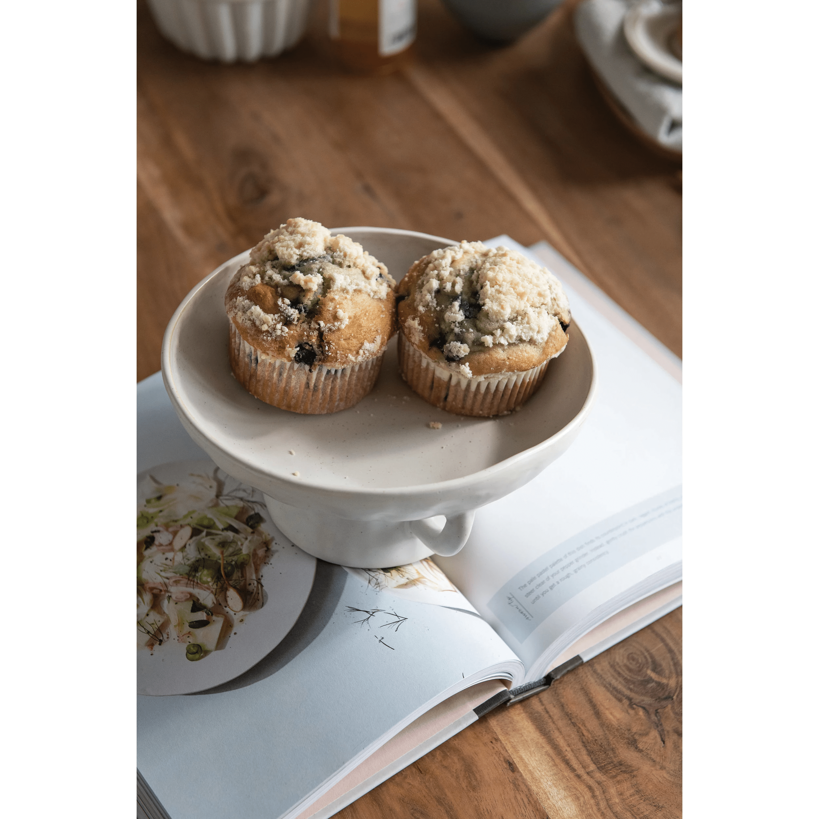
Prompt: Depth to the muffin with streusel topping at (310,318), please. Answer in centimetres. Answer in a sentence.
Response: The camera is 50.9cm from the muffin with streusel topping at (310,318).

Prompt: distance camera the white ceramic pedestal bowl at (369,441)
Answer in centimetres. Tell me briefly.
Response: Depth: 52.5cm.

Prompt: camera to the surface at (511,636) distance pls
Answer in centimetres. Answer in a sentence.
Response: Its depth is about 55.3cm.

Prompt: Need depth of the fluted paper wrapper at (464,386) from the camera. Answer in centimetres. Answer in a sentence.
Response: Its depth is about 52.3cm.

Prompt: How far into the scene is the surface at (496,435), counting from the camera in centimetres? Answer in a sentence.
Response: The camera is 53.1cm from the surface at (496,435).

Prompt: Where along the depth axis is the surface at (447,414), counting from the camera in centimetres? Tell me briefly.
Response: Depth: 53.8cm.

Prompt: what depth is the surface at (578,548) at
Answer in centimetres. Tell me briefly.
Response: Close to 57.6cm.

